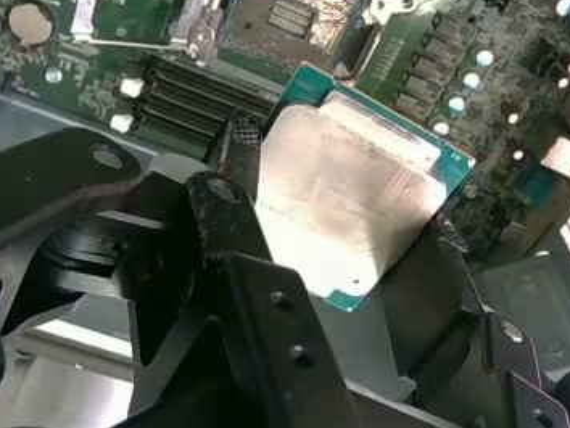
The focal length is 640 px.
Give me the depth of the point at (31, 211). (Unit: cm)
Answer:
8.4cm
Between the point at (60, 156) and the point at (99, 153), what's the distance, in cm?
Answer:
0.7cm
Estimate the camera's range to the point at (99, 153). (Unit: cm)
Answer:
10.2cm
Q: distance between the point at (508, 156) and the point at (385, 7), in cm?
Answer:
10.7cm
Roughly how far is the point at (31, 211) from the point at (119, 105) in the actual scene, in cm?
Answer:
24.2cm
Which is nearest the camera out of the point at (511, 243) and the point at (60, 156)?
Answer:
the point at (60, 156)
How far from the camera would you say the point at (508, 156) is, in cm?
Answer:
34.0cm
